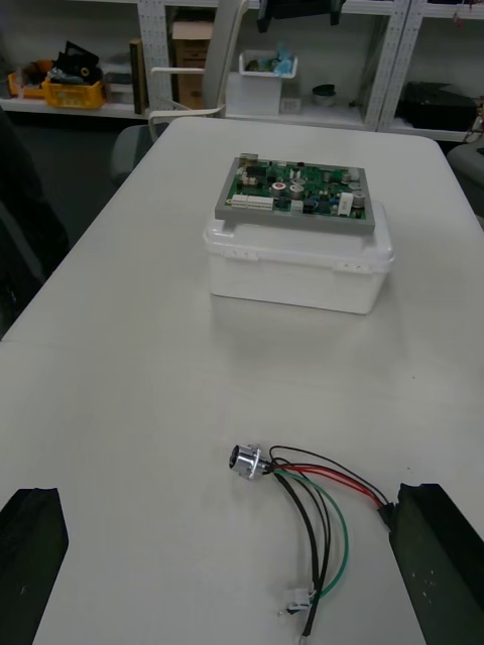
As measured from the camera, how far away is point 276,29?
2.620 metres

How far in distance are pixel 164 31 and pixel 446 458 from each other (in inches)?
109.16

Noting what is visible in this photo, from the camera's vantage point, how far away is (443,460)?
1.373 ft

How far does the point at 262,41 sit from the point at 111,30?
1.036m

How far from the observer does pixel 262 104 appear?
103.76 inches

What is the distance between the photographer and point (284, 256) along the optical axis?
1.662 feet

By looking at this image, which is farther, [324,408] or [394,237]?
[394,237]

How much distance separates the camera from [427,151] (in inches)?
40.79

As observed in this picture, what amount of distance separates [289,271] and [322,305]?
8.0 centimetres

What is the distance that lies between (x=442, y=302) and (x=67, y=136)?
9.689ft

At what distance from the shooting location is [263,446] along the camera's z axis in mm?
425

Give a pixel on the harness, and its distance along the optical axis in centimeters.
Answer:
[299,503], 37.8 centimeters

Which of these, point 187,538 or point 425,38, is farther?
point 425,38

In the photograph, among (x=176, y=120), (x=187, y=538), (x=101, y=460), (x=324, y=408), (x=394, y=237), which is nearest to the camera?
(x=187, y=538)

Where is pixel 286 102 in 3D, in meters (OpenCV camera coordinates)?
(0.333, -1.514, 2.713)

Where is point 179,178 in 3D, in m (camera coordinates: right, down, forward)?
(-0.131, -0.318, 0.881)

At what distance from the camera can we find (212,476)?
40.0 centimetres

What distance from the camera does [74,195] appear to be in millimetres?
2190
